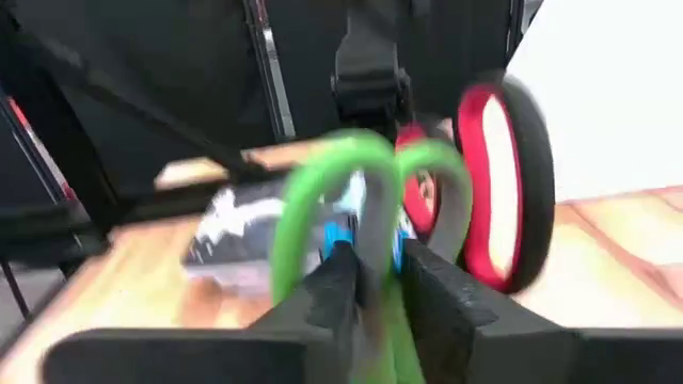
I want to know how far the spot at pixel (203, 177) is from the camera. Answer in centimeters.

About 51.2 centimeters.

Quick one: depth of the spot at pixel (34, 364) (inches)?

I'd say 11.4 inches.

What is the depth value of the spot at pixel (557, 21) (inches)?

Close to 11.9 inches.

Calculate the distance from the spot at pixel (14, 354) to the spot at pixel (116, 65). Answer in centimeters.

Best guess: 105.1 centimeters.

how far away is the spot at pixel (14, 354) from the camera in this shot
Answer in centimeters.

About 30.3 centimeters.

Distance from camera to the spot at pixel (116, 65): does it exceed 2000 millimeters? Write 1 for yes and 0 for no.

0

